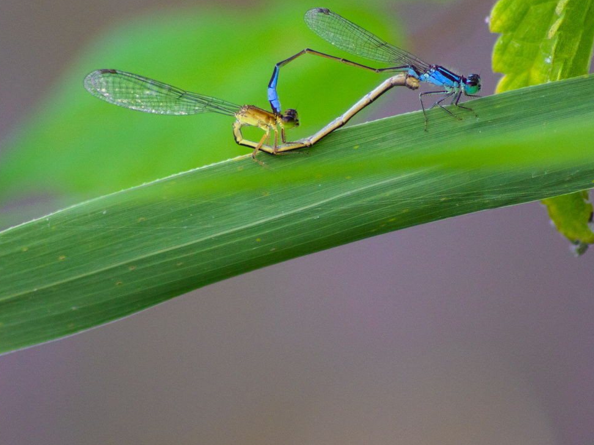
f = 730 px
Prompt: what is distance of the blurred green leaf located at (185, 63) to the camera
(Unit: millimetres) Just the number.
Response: 84

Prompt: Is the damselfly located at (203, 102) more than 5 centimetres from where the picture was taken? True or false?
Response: True

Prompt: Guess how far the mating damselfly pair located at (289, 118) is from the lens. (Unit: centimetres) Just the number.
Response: 7.3

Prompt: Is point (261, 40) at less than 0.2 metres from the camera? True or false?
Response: True

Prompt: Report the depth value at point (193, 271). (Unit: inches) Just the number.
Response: 1.7

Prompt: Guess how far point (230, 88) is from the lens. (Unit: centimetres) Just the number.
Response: 8.1

